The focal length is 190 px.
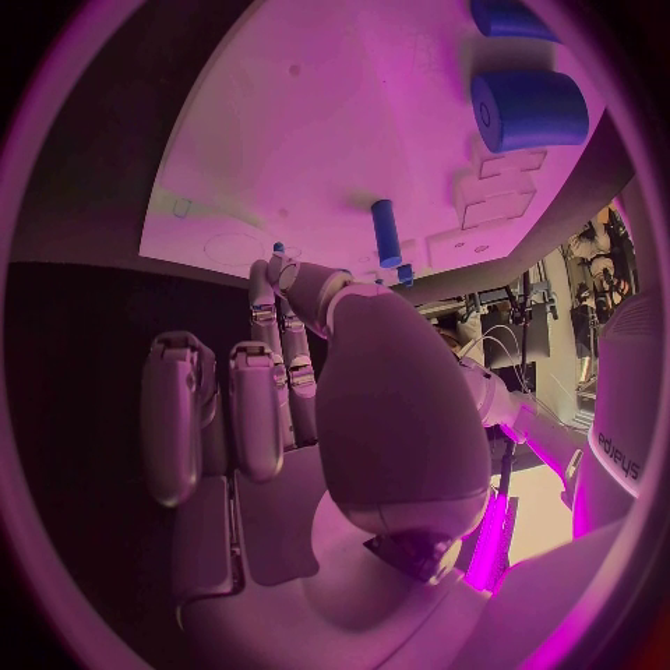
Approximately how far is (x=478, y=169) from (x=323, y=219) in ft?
0.404

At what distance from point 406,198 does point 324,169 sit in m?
0.073

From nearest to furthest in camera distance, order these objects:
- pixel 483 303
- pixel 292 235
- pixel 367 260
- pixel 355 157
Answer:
1. pixel 355 157
2. pixel 292 235
3. pixel 367 260
4. pixel 483 303

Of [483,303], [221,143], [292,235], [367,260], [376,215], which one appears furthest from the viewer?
[483,303]

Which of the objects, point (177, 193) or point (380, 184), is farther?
point (380, 184)

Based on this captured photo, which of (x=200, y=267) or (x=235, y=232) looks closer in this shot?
(x=235, y=232)

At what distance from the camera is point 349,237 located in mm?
180

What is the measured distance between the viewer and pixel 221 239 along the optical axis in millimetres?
145

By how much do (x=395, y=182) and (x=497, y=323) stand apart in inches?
61.63

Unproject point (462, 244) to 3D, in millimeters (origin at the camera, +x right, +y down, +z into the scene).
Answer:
(170, -91, 194)

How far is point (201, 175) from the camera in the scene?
82 mm

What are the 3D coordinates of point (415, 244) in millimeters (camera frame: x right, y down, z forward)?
(103, -86, 203)

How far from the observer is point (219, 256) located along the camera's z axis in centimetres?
17.2

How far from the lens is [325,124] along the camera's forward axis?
0.074 m

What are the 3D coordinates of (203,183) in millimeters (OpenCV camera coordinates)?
(-79, -75, 88)

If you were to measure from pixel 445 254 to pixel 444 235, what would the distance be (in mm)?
55

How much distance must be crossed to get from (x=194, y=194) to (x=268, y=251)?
0.095 m

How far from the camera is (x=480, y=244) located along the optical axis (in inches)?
7.57

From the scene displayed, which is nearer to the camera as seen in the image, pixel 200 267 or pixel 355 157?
pixel 355 157

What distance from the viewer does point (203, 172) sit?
81 millimetres

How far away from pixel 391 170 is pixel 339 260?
0.420 ft

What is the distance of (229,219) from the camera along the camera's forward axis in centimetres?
12.5

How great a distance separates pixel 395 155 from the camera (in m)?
0.094
